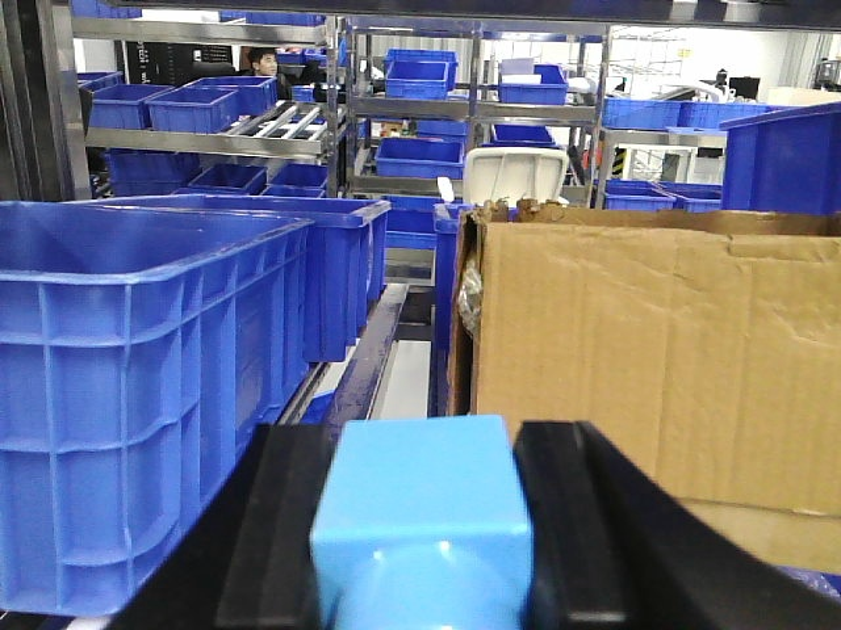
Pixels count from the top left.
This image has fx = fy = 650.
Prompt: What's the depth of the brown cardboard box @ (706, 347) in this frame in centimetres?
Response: 36.9cm.

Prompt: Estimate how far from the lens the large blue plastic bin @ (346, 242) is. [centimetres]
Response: 69.8cm.

